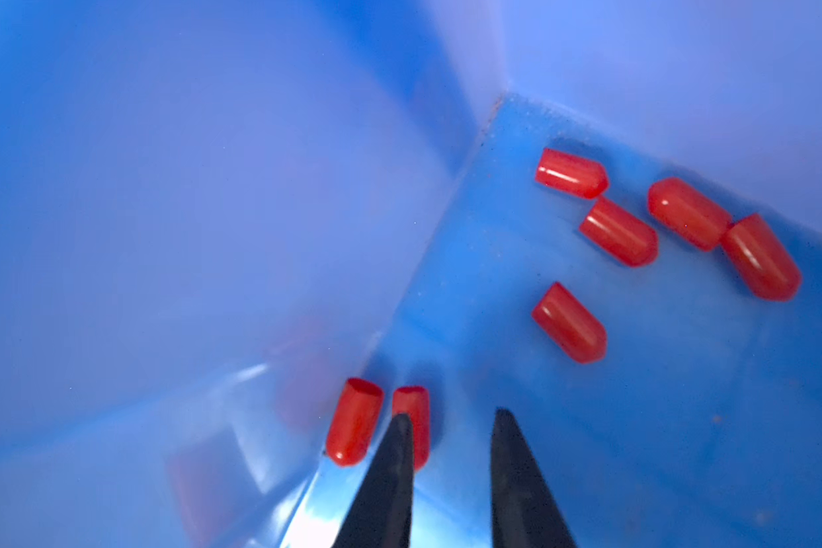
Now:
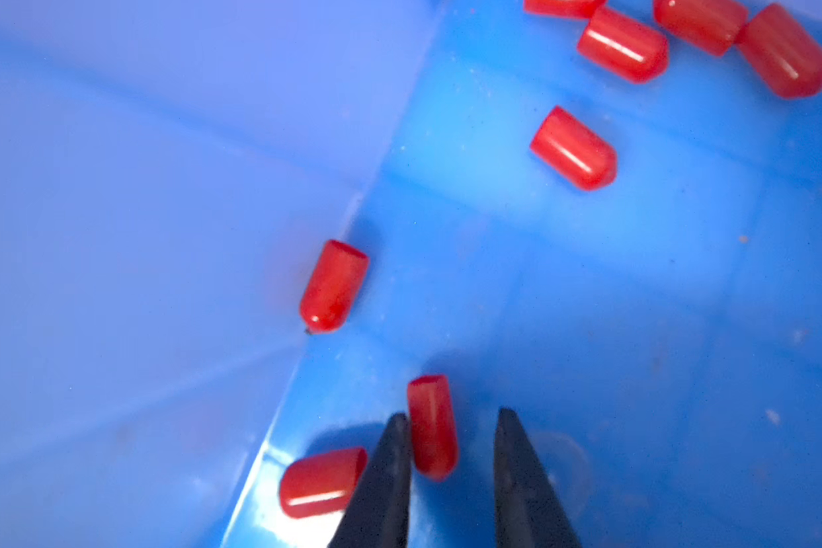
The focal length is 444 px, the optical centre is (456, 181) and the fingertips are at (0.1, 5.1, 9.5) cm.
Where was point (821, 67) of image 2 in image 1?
[793, 278]
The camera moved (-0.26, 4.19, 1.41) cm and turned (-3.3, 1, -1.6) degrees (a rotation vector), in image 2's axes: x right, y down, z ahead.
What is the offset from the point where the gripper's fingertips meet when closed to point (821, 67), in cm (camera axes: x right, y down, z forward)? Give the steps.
Match in image 1: (793, 278)
Lens distortion: small
Corrected for the turn = (793, 278) rotated by (3.3, -1, 1.6) degrees = (775, 259)
Disparity in y = 259 − 67 = 192 px
Pixels from centre = 259 − 181 = 78 px
Depth = (focal length × move down − pixels from centre × move ahead) / disparity = (444 × 4.19 − 78 × 1.41) / 192 = (1860.36 − 109.98) / 192 = 1750.38 / 192 = 9.1 cm
Right of the camera = (x − centre x) × depth / focal length = (821 − 456) × 9.1 / 444 = 7.5 cm
Down from the camera = (y − centre y) × depth / focal length = (67 − 181) × 9.1 / 444 = -2.3 cm
From the fingertips = (right, down, depth) − fingertips = (7.5, -2.3, 9.1) − (0.1, 5.1, 9.5) = (7.4, -7.4, -0.4) cm
Is that point where the fingertips would close? no
